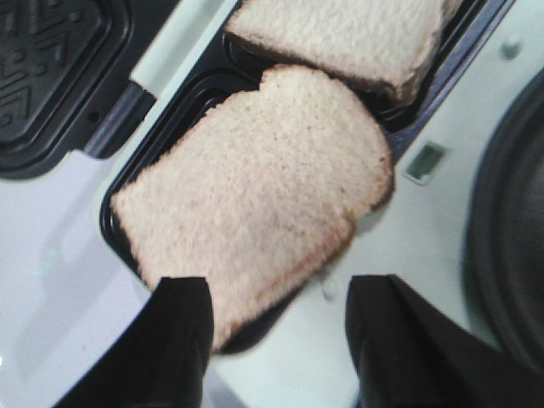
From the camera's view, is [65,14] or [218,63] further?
[218,63]

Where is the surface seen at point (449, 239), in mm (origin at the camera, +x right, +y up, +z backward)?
(73, -18, -170)

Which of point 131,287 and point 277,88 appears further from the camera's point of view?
point 131,287

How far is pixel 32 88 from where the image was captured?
219 mm

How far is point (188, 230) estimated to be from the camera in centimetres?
21.1

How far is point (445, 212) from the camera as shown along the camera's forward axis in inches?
6.81

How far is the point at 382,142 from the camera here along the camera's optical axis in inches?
6.99

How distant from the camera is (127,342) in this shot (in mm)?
89

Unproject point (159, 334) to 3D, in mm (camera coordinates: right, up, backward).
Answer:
(-24, -30, -90)

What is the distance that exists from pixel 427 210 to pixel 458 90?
5.4 cm

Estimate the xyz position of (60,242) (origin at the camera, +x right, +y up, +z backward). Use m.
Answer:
(-0.172, -0.040, -0.349)

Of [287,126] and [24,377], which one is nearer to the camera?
[287,126]

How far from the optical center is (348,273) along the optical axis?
0.184 m

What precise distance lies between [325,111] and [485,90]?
0.221 feet

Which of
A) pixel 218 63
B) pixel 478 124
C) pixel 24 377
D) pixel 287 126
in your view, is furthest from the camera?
pixel 24 377

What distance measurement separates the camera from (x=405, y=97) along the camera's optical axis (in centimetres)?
18.6

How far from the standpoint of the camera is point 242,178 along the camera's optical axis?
20.6 centimetres

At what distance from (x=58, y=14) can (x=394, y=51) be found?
0.166 metres

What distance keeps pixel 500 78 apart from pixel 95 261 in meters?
0.294

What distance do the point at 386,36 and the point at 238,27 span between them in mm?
80

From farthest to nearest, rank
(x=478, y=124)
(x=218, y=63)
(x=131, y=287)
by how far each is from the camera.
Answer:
1. (x=131, y=287)
2. (x=218, y=63)
3. (x=478, y=124)

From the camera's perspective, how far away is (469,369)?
69 mm

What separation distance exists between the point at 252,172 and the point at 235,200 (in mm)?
16
